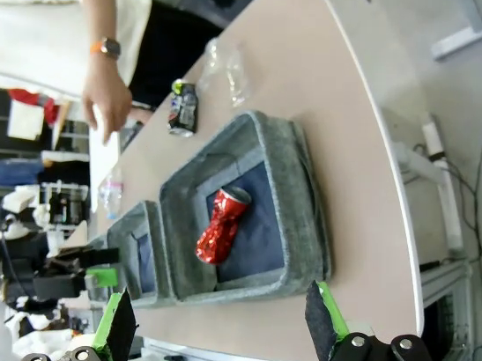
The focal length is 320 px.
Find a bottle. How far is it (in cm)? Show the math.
Pixel: (111, 187)
Edges: (111, 172), (111, 218)
Span in the image = 218 - 172 = 46 px
True span ~ 16.0 cm
Distance from the camera = focal length * true span / span in the image = 320 * 16.0 / 46 = 111.3 cm
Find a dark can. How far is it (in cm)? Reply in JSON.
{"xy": [181, 121], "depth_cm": 63.8}
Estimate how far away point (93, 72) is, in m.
0.543
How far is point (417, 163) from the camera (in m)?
0.698
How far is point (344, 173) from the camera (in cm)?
36.0
